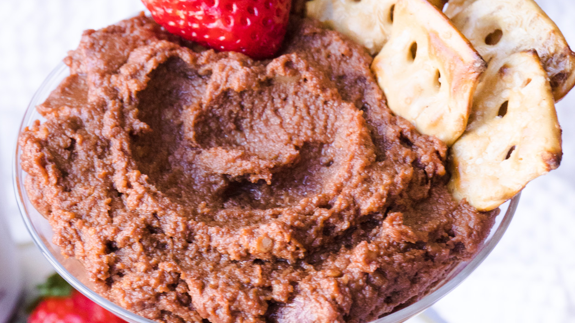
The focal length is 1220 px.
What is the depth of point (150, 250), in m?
0.252
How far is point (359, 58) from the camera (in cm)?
27.6
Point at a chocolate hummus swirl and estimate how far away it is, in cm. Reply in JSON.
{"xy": [242, 182], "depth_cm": 27.0}
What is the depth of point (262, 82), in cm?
27.1
